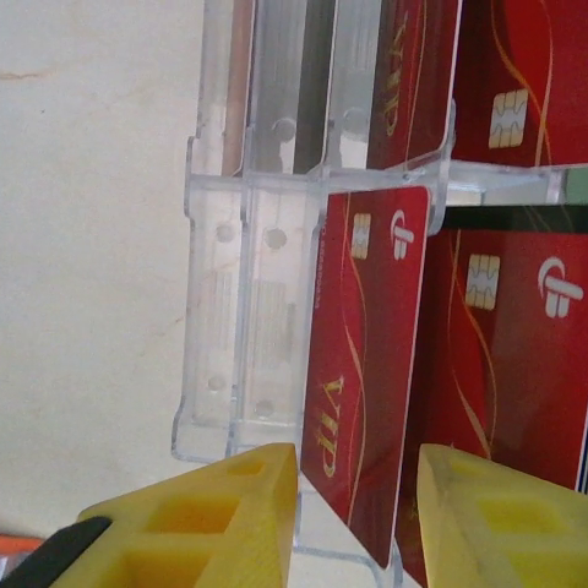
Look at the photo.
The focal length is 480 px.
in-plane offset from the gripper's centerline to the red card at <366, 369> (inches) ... 0.1 to the right and 0.5 up
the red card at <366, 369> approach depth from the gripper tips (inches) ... 0.6
